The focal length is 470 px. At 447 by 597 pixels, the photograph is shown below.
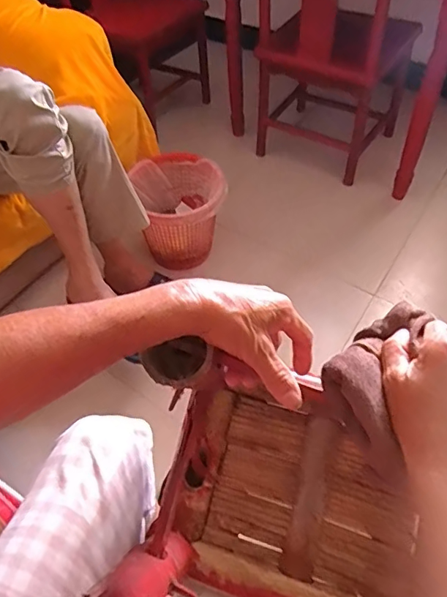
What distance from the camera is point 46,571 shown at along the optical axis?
484 millimetres

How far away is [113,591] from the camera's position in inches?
15.61

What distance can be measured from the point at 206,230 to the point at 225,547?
85.5 cm

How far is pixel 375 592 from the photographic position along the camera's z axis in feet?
1.93

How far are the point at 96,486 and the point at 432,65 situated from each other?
136.1cm

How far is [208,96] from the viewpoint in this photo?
202.6 cm

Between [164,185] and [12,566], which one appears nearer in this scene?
[12,566]

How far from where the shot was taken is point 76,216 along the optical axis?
992 mm

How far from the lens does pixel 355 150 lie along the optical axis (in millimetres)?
1587

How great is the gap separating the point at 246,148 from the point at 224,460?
1402mm

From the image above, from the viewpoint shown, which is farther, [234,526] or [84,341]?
[234,526]

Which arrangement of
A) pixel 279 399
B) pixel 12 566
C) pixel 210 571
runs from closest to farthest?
pixel 279 399
pixel 12 566
pixel 210 571

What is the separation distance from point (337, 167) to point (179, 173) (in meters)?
0.63

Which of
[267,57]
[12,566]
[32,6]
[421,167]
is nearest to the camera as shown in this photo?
[12,566]

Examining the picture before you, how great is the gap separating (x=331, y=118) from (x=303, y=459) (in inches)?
70.46

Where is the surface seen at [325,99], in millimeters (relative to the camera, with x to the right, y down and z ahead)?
(443, -873, 1970)

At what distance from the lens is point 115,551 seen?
1.749 ft

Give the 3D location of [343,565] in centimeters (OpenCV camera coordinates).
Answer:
(13.8, 30.4, 59.3)

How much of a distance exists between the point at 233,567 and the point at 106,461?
18.9 cm

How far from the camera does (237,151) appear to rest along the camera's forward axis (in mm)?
1777

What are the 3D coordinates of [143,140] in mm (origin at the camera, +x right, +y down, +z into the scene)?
(-261, -514, 1455)

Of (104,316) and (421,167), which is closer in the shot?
(104,316)

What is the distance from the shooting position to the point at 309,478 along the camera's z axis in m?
0.60
